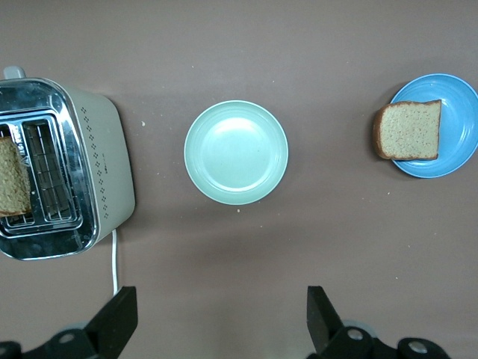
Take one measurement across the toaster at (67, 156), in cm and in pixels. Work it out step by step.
Actual size: about 23.7 cm
Endpoints: (67, 86), (67, 255)
Size in the image = 255 - 86 = 169 px
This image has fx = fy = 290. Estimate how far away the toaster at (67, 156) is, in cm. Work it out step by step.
Depth = focal length * actual size / size in the image = 290 * 23.7 / 169 = 40.7 cm
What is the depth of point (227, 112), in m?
0.548
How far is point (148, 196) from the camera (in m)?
0.585
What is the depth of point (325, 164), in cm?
58.5
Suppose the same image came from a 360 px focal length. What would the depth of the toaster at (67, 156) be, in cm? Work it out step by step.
Depth = focal length * actual size / size in the image = 360 * 23.7 / 169 = 50.5 cm
